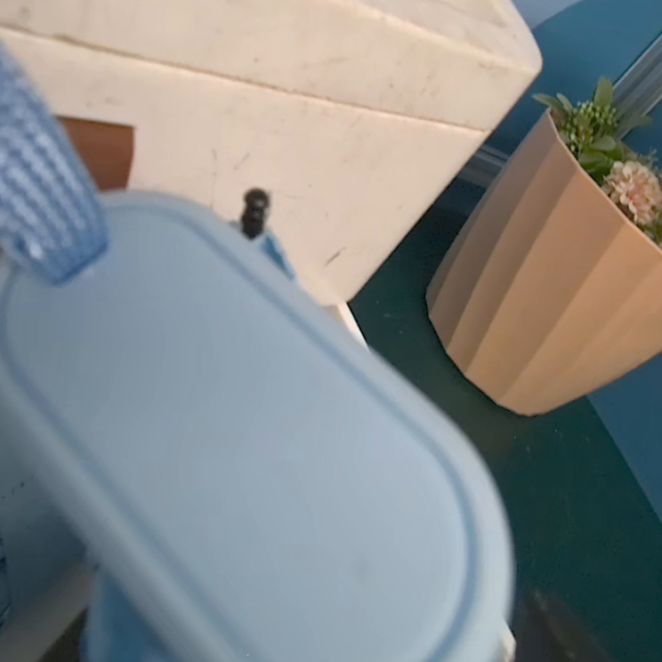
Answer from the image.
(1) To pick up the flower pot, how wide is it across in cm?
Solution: 16.1
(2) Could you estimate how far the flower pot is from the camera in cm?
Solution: 40.8
